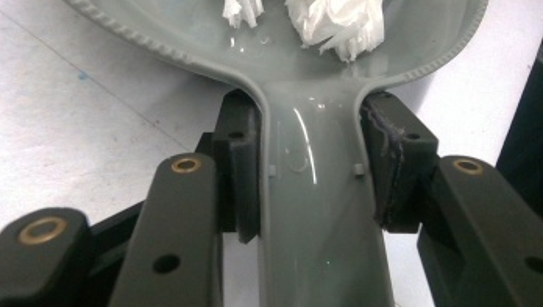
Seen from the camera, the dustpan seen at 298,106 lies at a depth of 10 cm.
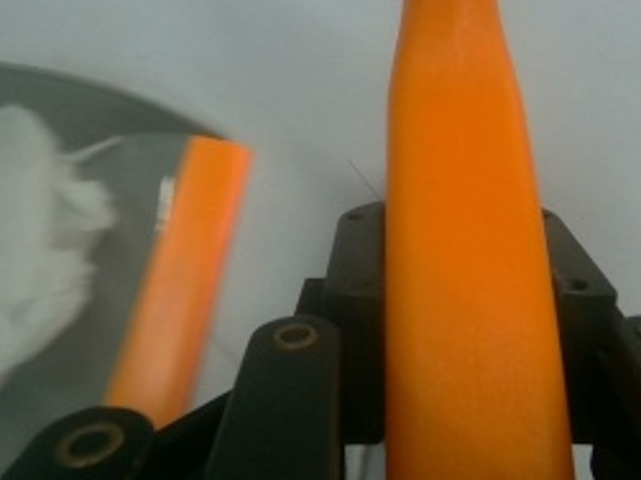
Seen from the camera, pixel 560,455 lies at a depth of 6 cm.
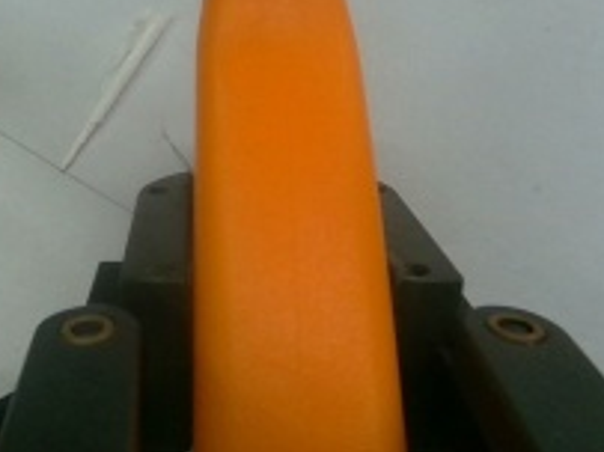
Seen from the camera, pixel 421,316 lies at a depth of 8 cm.
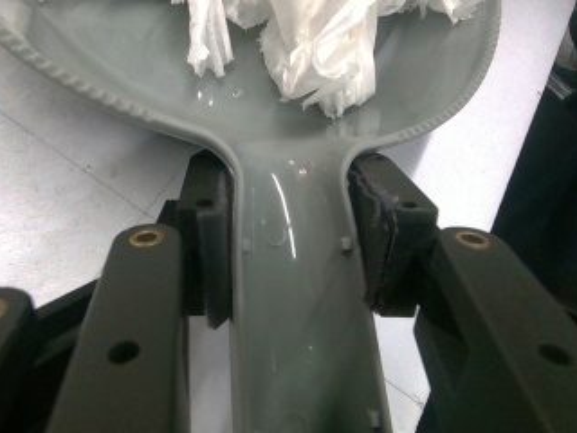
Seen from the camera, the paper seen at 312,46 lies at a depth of 11 cm.
